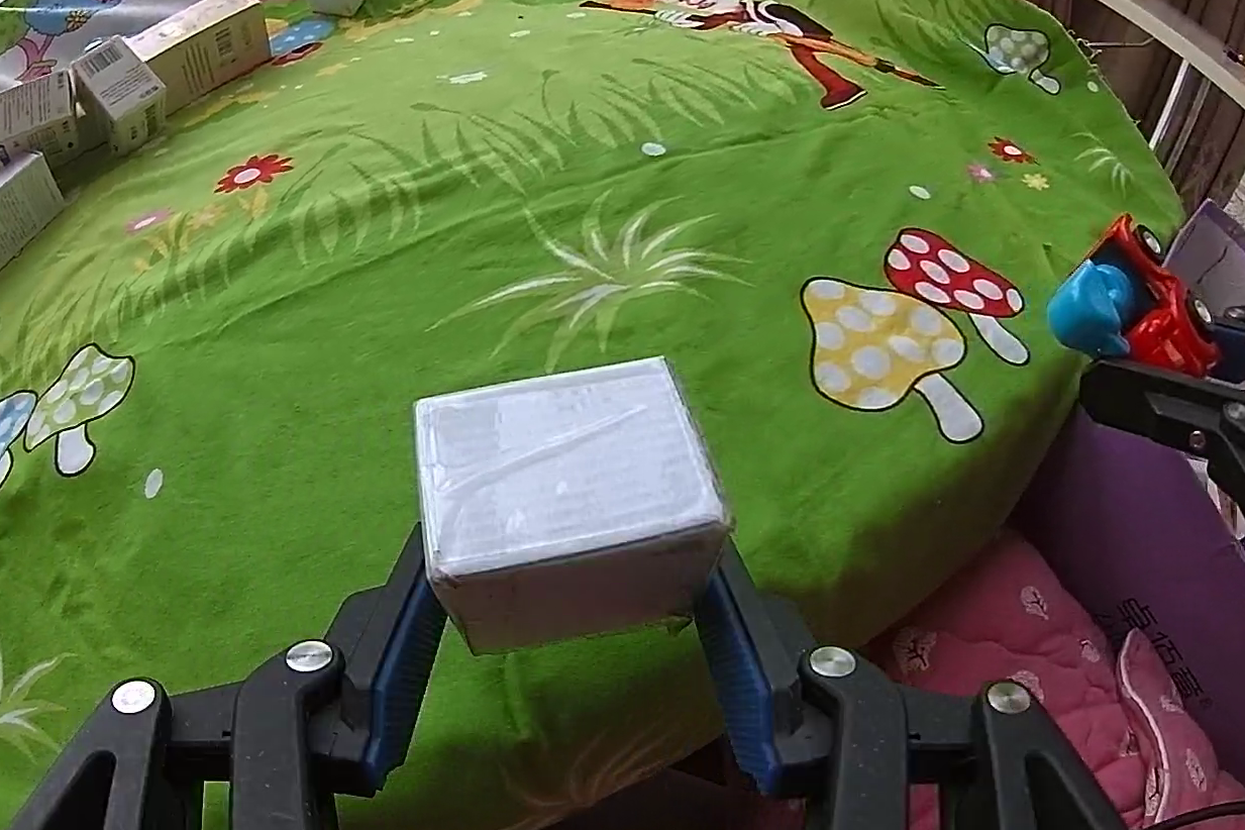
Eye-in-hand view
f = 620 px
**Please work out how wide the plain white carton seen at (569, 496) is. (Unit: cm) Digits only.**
4.3

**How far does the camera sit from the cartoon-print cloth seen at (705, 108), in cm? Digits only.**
28.0

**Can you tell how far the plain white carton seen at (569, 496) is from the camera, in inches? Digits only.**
3.4

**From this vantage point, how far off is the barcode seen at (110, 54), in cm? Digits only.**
27.2

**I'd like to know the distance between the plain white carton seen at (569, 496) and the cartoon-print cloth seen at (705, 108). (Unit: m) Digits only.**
0.251

